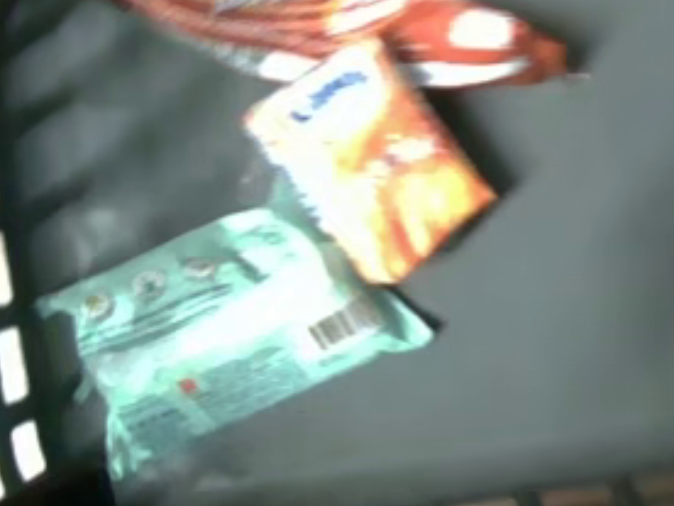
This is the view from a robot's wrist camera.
What's the range from the camera to the orange packet @ (372, 155)?
A. 27 cm
B. 13 cm
C. 6 cm
D. 3 cm
-> A.
Give an estimate of the distance between pixel (86, 504) and the red-brown packet @ (328, 8).
A. 2 cm
B. 5 cm
C. 11 cm
D. 24 cm
-> D.
how far the mint-green packet @ (235, 338) from the orange packet @ (372, 155)
A. 3 cm
B. 2 cm
C. 8 cm
D. 5 cm
-> C.
Depth reading at the red-brown packet @ (328, 8)?
A. 30 cm
B. 21 cm
-> A.
